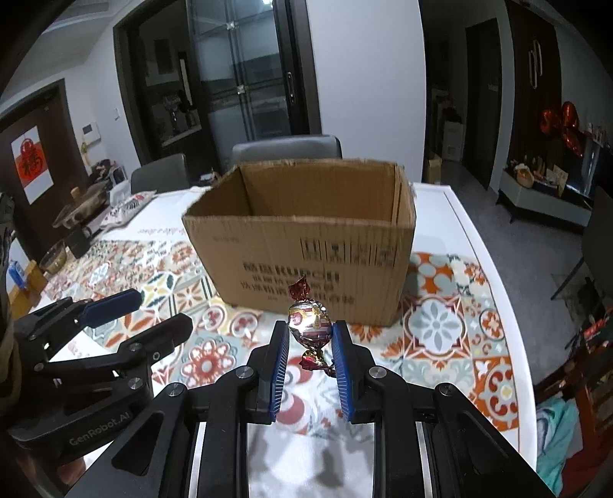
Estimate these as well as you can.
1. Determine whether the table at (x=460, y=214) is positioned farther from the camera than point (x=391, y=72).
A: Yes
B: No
B
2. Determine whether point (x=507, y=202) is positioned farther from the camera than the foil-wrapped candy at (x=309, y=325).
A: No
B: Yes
B
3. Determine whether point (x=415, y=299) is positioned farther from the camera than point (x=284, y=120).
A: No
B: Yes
A
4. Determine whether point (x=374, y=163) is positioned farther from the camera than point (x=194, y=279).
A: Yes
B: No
B
